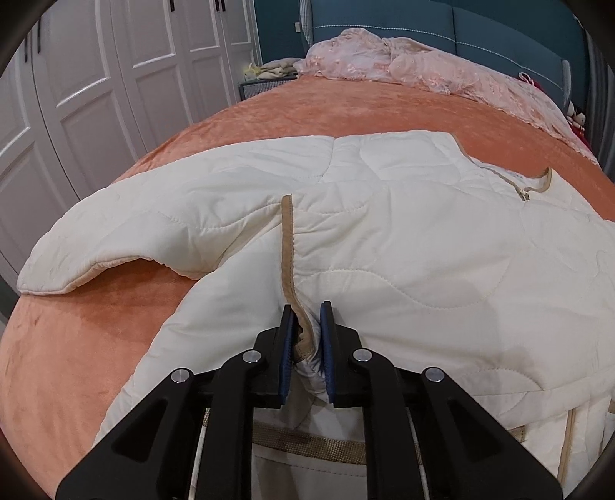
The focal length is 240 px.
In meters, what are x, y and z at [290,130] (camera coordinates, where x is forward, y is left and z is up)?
(0.339, 0.028, 0.188)

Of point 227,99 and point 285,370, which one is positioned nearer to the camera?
point 285,370

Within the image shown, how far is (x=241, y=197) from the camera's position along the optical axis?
0.151 metres

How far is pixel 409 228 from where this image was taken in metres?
0.133

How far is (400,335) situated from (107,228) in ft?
0.803

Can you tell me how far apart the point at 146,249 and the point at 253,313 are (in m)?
0.068

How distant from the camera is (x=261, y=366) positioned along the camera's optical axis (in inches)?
2.78

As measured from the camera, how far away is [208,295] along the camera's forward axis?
4.45 inches

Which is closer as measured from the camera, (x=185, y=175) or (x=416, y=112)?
(x=185, y=175)

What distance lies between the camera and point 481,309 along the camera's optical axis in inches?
3.91

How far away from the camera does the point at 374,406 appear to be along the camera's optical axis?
0.052m

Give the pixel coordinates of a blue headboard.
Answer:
(441,23)

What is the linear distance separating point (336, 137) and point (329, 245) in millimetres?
238

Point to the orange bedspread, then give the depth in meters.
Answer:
(346, 112), 0.412 meters

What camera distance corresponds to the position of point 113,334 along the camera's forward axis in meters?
0.114

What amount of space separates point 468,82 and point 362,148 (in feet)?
3.325

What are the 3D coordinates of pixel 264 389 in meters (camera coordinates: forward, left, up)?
(0.062, 0.013, -0.042)

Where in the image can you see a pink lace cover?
(423,65)

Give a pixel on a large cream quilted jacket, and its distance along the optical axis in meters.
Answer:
(404, 239), 0.129 meters

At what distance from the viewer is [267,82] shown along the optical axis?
124.3 cm
